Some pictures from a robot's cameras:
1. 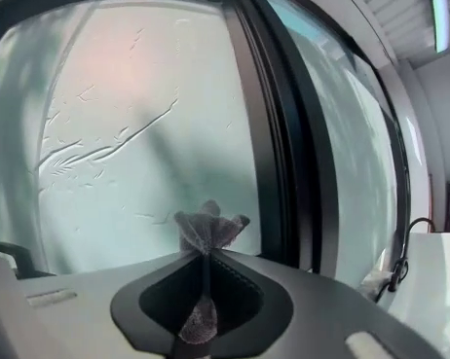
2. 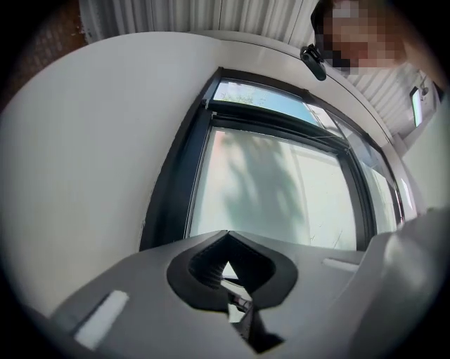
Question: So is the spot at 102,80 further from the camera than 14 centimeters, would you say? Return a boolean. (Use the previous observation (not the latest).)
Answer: true

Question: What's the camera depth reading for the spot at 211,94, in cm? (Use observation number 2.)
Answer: Somewhere near 57.9 centimeters.

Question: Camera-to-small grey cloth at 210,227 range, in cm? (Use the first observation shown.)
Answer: Estimated at 10.9 centimeters.

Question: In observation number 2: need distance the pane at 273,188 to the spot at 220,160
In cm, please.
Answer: About 22.5 centimeters, straight-line.

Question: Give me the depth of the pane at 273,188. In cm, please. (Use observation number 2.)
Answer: Around 36.9 centimeters.

